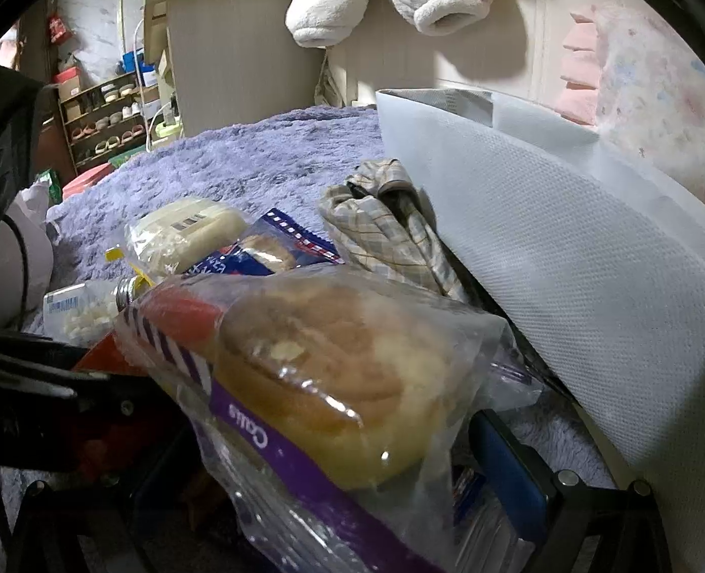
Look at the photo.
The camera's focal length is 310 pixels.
quick q: the surface at (475, 515) farther from cam than the surface at (525, 412)? (Y/N)
N
Say how far the surface at (521, 483) is from the surface at (316, 452). In inches, please. Round it.
approx. 2 in
What is the distance between the camera and the surface at (432, 155) (inches)? Round it.
approx. 5 in
how far is the surface at (490, 545) from the surface at (136, 197) in real life
In inches, please. Round it.
approx. 19 in
